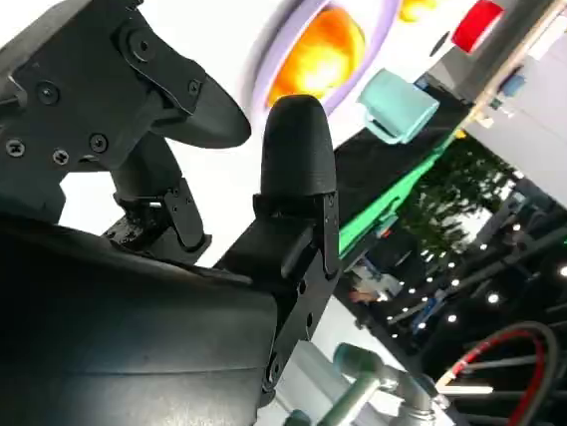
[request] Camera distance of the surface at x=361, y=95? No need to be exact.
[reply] 58 cm
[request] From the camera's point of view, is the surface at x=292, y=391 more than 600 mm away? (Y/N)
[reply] Y
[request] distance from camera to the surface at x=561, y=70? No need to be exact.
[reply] 205 cm
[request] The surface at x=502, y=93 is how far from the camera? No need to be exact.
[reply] 224 cm
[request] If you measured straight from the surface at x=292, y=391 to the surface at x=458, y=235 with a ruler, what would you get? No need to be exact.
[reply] 338 cm
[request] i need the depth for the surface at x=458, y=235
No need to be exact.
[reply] 425 cm
